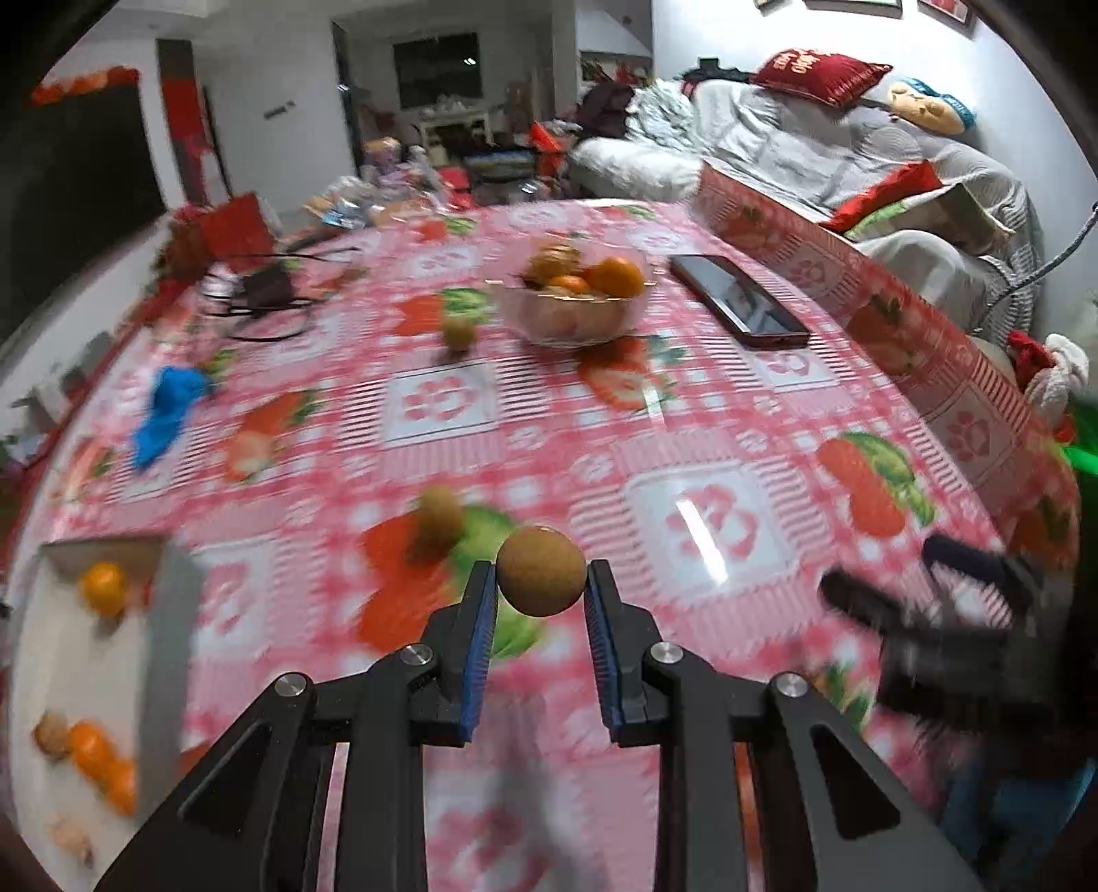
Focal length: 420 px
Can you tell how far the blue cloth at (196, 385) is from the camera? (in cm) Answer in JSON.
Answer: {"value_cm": 28.6}
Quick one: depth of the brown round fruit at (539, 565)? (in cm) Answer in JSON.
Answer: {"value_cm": 10.8}
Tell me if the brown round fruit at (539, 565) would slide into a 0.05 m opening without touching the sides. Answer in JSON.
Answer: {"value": true}
